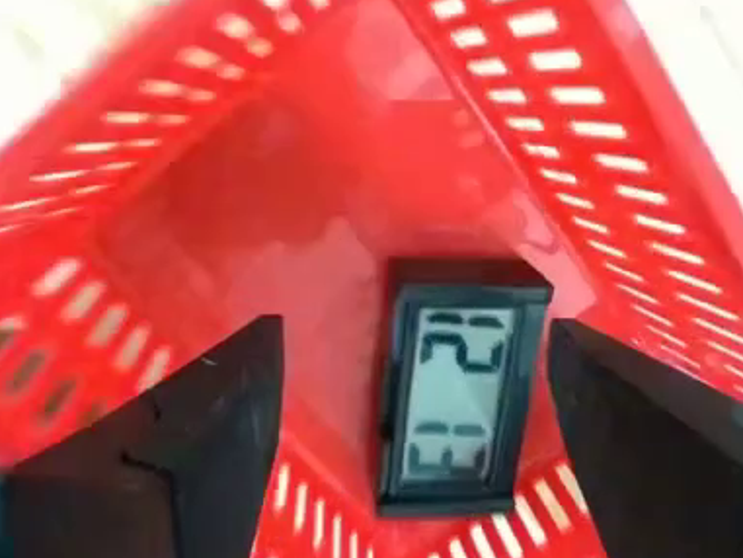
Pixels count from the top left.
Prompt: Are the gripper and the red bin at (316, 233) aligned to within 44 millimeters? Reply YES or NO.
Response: YES

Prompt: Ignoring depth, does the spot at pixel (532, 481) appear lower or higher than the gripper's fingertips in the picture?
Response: lower

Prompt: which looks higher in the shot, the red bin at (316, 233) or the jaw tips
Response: the red bin at (316, 233)

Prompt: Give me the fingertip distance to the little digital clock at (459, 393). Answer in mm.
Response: ~43 millimeters

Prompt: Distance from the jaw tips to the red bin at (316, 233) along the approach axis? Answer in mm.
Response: ~42 millimeters

